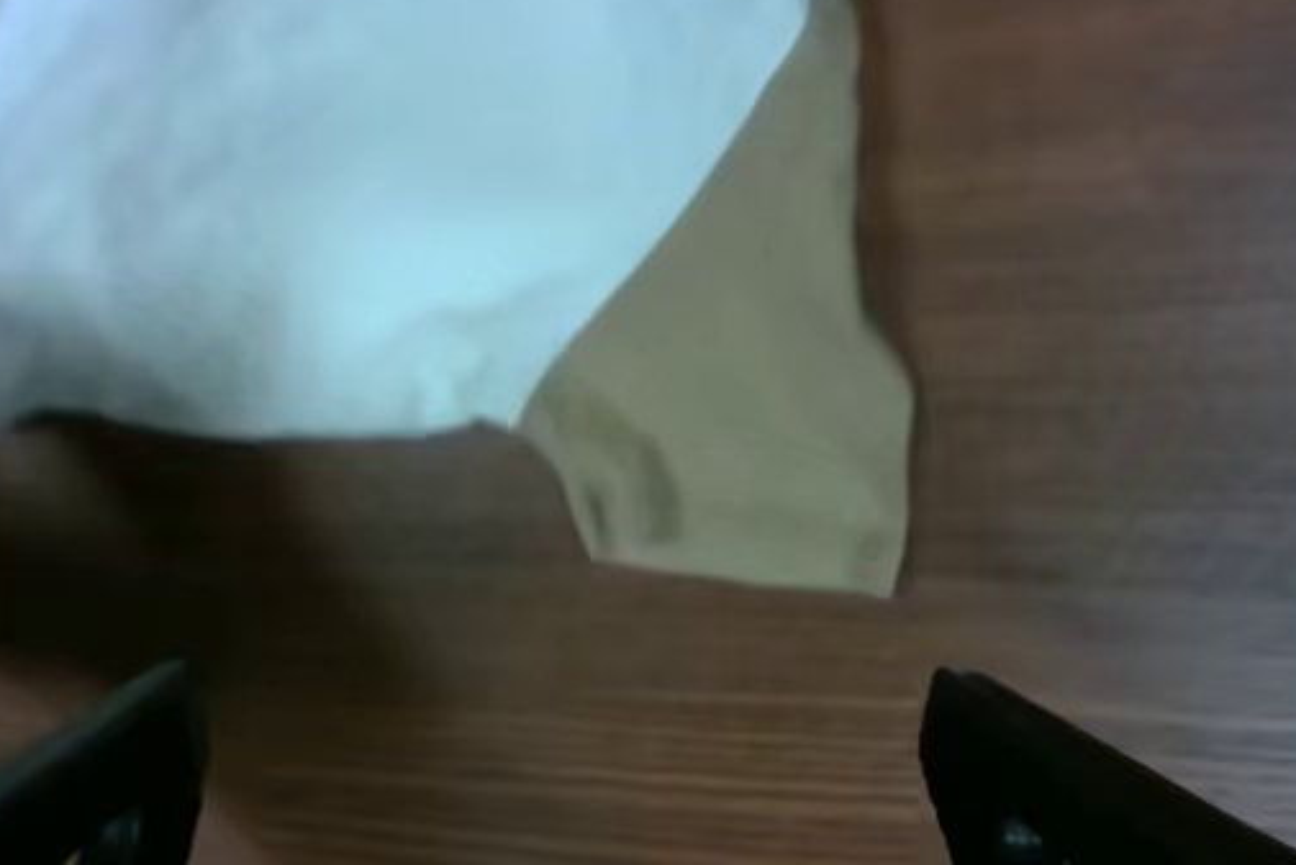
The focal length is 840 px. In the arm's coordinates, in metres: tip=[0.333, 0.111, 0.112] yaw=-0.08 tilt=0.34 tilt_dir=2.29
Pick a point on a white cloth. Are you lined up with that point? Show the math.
White cloth: pixel (283, 173)
Where the gripper would land: (705, 448)
Gap right in the picture ≈ -0.119 m
Gap up in the picture ≈ 0.070 m
Picture right, in the arm's axes = (cos(yaw), sin(yaw)) = (cos(-0.08), sin(-0.08)) = (0.997, -0.080)
Picture up, in the arm's axes = (-sin(yaw), cos(yaw)) = (0.080, 0.997)
Move = gap right × picture right + gap up × picture up = -0.119 × (0.997, -0.080) + 0.070 × (0.080, 0.997) = (-0.113, 0.079) m
New position = tip + move = (0.333, 0.111) + (-0.113, 0.079) = (0.220, 0.190) m
Distance to move = √((-0.113)² + 0.079²) = 0.138 m
Lined up (within 0.02 m)? 0.138 ≥ 0.02, so no
